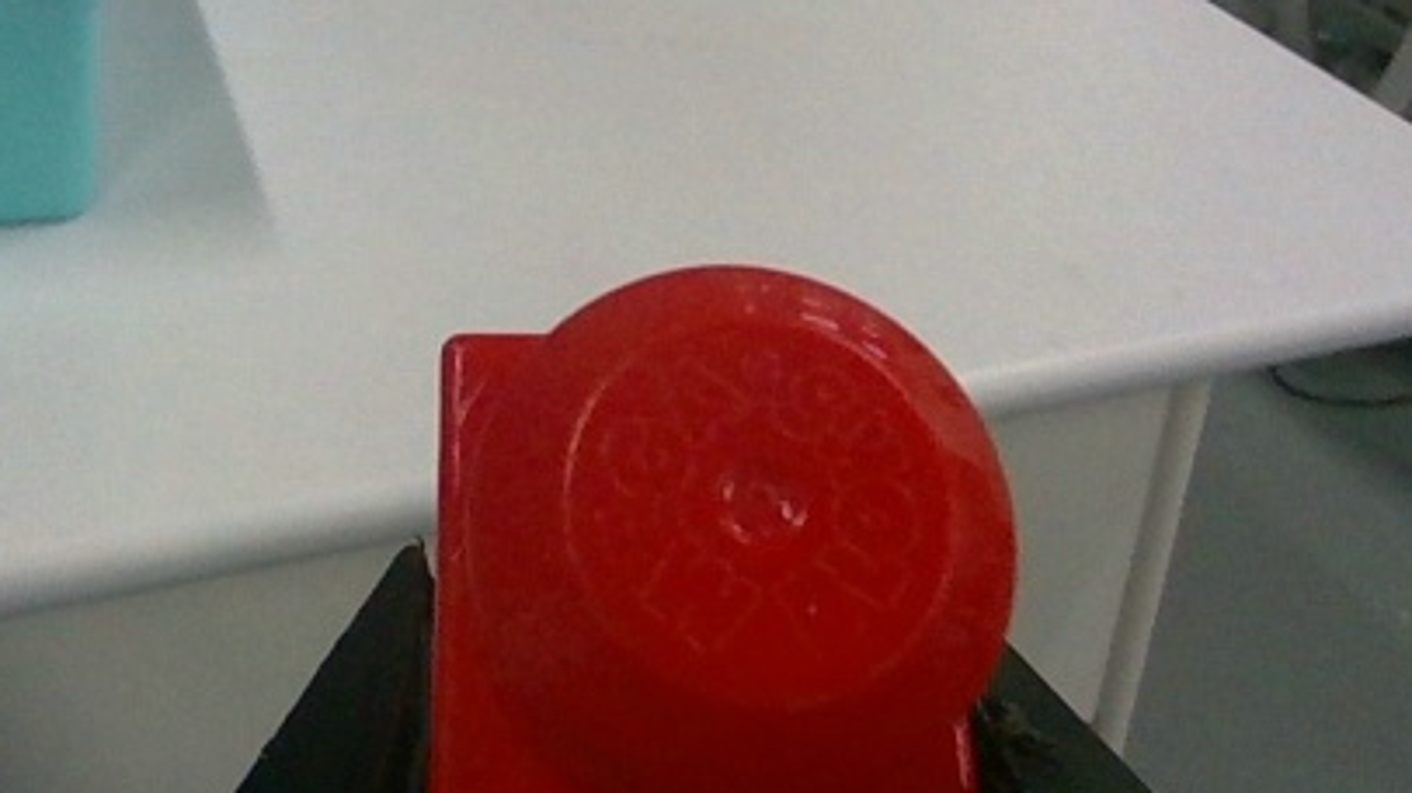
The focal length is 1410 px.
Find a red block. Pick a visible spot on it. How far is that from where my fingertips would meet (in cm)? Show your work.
Where the fingertips would meet: at (654, 599), depth: about 10.1 cm
Red block: at (725, 610), depth: about 6.8 cm
Forward = object depth - fingertip depth = 6.8 - 10.1 = -3.3 cm
Right of the fingertips: about 0.0 cm
Down from the fingertips: about -0.7 cm
Distance = sqrt(forward^2 + right^2 + down^2) = sqrt((-3.3)^2 + 0.0^2 + (-0.7)^2) = 3.4 cm
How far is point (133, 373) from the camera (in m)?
0.456
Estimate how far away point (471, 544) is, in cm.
7.6
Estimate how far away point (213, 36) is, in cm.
64.6
